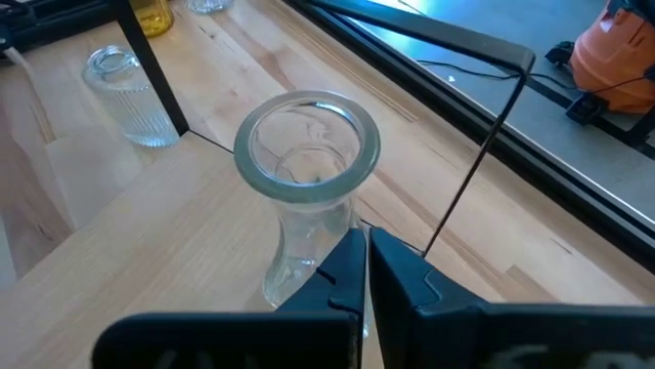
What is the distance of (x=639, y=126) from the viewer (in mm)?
1371

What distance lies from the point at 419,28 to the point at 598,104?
5.680 ft

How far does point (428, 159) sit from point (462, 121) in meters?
0.056

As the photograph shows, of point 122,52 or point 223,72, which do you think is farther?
point 223,72

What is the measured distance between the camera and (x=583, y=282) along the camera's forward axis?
0.770ft

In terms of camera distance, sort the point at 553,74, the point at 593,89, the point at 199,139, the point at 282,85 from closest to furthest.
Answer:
the point at 199,139 → the point at 282,85 → the point at 593,89 → the point at 553,74

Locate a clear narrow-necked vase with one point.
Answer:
(307, 185)

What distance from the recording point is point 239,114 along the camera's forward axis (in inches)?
13.08

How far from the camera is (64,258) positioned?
0.201 m

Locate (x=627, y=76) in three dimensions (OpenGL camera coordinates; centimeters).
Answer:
(114.4, 42.1, -128.2)

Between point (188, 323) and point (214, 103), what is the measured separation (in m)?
0.341

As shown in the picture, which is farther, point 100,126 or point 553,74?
point 553,74

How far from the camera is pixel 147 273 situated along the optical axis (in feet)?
0.642

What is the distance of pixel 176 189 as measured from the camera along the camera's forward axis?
0.751 ft

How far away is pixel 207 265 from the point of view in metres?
0.198

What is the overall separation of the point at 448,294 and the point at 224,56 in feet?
1.291

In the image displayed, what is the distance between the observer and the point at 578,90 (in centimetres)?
149.0

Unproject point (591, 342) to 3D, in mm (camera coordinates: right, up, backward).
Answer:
(27, -17, -35)
